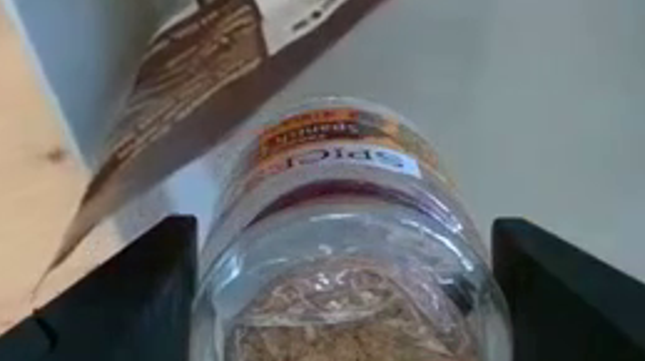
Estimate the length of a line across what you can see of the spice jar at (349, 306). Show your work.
Real size ≈ 3.5 cm
Edge pixels: (205, 274), (509, 343)
Apparent size = √((509 - 205)² + (343 - 274)²) = 312 px
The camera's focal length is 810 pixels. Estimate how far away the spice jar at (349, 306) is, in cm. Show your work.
Distance = focal length · real size / apparent size = 810 · 3.5 / 312 = 9.1 cm
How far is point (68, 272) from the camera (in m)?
0.22
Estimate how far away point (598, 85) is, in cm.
20.4
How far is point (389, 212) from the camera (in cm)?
9.2
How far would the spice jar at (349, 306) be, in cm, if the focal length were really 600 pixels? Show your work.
Distance = focal length · real size / apparent size = 600 · 3.5 / 312 = 6.7 cm
